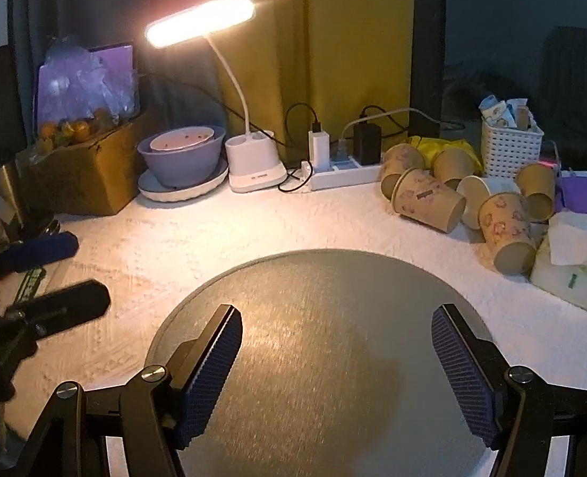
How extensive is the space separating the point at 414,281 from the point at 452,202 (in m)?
0.121

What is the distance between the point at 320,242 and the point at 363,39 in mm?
341

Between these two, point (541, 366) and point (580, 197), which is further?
point (580, 197)

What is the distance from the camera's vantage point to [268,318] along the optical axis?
0.312 m

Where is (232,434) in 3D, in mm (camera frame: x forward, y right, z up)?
(212, -50, -147)

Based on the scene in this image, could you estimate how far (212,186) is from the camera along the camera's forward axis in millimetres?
548

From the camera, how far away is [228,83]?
52.7 centimetres

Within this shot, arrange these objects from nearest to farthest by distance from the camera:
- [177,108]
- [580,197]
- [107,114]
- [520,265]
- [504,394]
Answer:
[504,394] < [520,265] < [580,197] < [107,114] < [177,108]

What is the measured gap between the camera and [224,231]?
0.456 m

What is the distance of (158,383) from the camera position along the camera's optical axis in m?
0.075

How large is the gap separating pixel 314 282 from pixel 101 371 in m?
0.245

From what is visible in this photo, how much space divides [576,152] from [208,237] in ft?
2.990

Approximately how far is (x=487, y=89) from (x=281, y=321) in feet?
2.001

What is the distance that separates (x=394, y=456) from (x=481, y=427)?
0.158 metres

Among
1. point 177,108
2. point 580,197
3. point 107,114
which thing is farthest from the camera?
point 177,108

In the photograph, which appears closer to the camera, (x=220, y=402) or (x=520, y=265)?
(x=220, y=402)

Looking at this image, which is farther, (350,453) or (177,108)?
(177,108)

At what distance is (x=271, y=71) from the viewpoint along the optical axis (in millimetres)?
501

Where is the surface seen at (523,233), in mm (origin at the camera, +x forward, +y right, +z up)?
(288, 244, 2)

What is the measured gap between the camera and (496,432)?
0.185 feet

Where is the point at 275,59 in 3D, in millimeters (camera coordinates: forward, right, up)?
(488, -37, 295)

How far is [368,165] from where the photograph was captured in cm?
54.6

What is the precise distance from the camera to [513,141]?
0.415m
